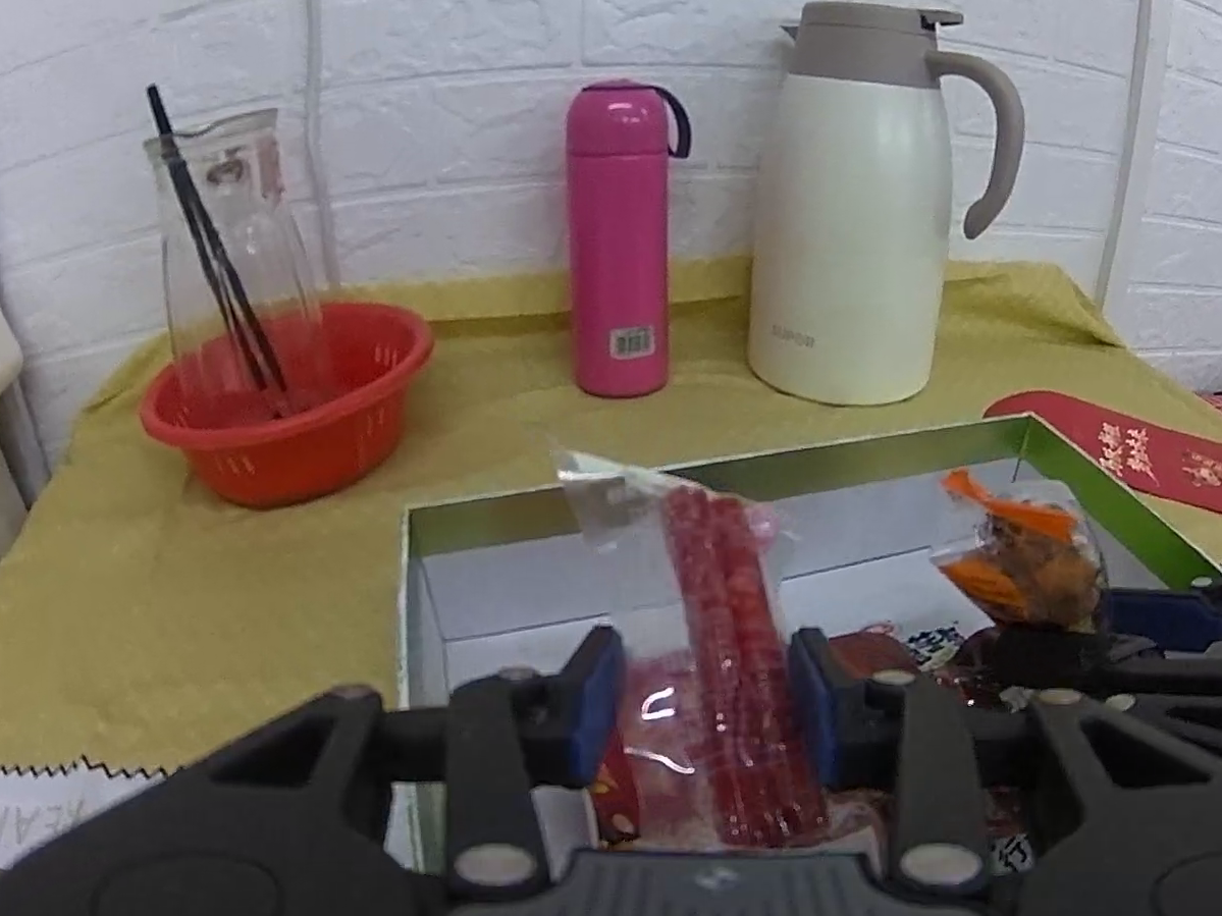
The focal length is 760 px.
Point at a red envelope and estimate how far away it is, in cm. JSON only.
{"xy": [1154, 460], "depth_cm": 44.5}
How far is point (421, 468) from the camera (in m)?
0.411
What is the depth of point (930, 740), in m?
0.084
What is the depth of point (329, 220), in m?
0.453
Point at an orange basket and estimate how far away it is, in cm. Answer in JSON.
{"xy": [265, 465], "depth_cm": 34.3}
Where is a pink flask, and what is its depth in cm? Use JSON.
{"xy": [616, 119], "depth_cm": 41.4}
